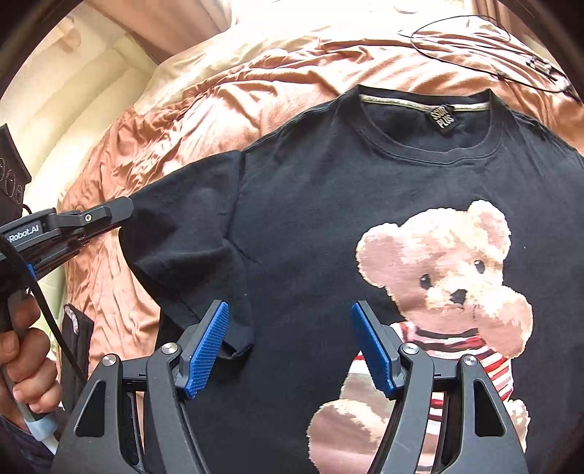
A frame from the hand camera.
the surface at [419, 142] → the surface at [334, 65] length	23.0 centimetres
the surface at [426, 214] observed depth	16.7 centimetres
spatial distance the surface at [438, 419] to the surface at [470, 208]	16.5 centimetres
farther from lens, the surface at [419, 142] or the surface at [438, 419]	the surface at [419, 142]
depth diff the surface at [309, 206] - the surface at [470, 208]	7.3 centimetres
